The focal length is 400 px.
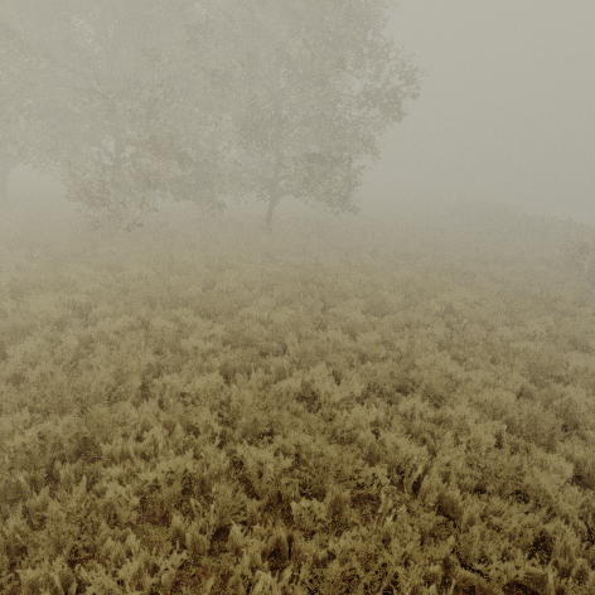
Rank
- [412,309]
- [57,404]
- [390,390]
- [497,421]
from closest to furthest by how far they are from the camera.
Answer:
[57,404]
[497,421]
[390,390]
[412,309]

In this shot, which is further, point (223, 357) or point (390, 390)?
point (223, 357)

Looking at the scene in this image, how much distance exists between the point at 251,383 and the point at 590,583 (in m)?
4.55

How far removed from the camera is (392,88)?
17.4m

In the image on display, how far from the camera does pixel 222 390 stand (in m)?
6.45

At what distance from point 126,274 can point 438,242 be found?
1557cm

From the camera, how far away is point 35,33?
14.8 m

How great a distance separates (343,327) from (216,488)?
19.4 ft

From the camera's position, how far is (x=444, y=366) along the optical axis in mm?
7567

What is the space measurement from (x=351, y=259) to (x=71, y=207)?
567 inches

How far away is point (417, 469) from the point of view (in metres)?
5.40

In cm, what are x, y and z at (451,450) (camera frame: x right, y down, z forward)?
(202, 201, 554)

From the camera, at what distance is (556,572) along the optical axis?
4.16 meters

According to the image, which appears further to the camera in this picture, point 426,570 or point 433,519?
point 433,519

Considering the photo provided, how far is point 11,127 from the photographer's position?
15129 mm

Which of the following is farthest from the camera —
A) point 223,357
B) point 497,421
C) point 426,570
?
point 223,357

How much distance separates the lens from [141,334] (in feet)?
24.1

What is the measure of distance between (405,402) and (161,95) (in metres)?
14.7

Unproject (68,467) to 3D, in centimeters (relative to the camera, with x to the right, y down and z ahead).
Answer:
(-268, 198, 462)

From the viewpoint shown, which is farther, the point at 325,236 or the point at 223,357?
the point at 325,236

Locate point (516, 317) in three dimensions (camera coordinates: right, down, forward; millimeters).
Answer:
(5777, 501, 11141)

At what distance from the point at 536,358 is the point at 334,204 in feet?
44.5

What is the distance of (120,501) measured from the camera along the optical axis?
4192 mm
